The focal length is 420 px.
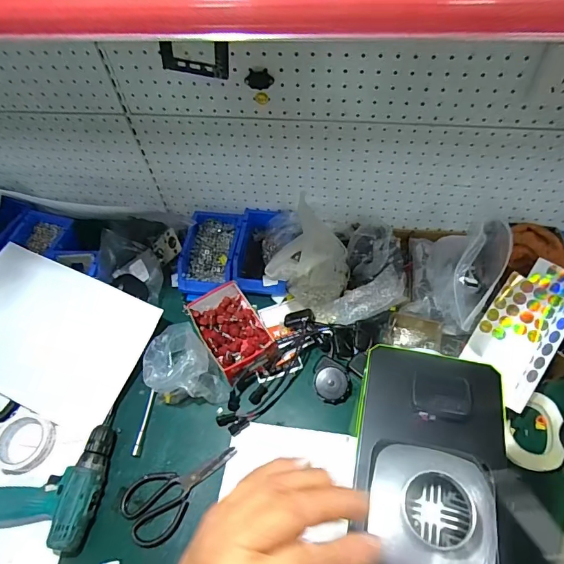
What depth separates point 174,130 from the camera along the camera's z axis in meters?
0.800

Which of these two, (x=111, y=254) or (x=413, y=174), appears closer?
(x=413, y=174)

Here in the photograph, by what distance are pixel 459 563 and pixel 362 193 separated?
25.80 inches

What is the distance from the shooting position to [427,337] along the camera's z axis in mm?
802

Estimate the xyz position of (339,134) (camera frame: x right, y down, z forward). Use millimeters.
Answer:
(101, -261, 736)

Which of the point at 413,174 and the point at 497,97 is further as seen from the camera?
the point at 413,174

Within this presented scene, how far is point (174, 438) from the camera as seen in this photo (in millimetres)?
734

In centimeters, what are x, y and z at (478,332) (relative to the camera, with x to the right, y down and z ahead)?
(35.5, 9.0, 75.2)

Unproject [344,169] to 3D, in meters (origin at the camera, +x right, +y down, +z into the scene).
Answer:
(0.122, -0.219, 0.813)

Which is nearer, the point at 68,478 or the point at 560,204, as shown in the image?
the point at 68,478

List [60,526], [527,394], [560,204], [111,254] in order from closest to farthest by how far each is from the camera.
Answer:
[60,526], [527,394], [560,204], [111,254]

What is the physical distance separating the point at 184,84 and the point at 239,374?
20.32 inches

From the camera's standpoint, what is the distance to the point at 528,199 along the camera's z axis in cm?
79.3

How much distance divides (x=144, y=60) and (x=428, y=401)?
2.192 feet

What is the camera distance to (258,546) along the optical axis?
23.8 centimetres

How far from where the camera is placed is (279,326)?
85.9cm

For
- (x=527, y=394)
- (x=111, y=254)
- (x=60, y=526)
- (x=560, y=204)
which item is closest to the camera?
(x=60, y=526)

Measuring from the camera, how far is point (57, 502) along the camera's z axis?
65.1 cm

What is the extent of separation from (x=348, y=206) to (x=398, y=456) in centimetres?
58.8

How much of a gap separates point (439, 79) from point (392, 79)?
69 mm

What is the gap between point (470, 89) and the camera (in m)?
0.628

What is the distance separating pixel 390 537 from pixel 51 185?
1029mm

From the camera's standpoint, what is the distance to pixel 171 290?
91.9cm
